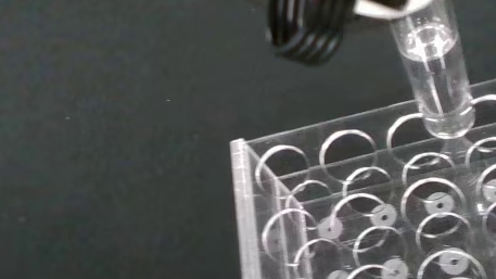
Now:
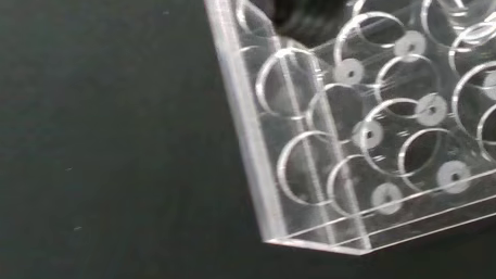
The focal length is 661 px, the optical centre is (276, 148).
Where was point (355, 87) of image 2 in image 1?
[335, 242]
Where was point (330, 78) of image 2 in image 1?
[316, 234]
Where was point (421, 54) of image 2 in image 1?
[392, 226]
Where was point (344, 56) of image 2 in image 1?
[329, 215]
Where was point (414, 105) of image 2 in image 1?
[383, 269]
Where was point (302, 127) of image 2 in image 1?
[290, 271]
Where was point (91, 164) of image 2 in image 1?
[88, 271]
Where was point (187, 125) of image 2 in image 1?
[182, 250]
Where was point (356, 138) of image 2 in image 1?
out of view
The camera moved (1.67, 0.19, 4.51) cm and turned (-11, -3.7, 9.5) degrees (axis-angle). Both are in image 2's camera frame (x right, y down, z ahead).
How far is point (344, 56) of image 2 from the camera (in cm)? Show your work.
In image 1: (329, 215)
Lens distortion: small
With the camera's turn undone = (329, 215) rotated by (11, 3.7, -9.5) degrees = (372, 75)
Disparity in x = 372 - 344 = 28 px
Pixels from centre = 372 - 276 = 96 px
Depth = (focal length × move right - pixels from centre × move ahead) / disparity = (661 × 1.67 - 96 × 4.51) / 28 = (1103.87 - 432.96) / 28 = 670.91 / 28 = 24.0 cm
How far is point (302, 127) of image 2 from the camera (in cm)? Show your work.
In image 1: (290, 271)
Lens distortion: small
With the camera's turn undone = (290, 271) rotated by (11, 3.7, -9.5) degrees = (342, 136)
Disparity in x = 342 - 302 = 40 px
Pixels from centre = 342 - 276 = 66 px
Depth = (focal length × move right - pixels from centre × move ahead) / disparity = (661 × 1.67 - 66 × 4.51) / 40 = (1103.87 - 297.66) / 40 = 806.21 / 40 = 20.2 cm
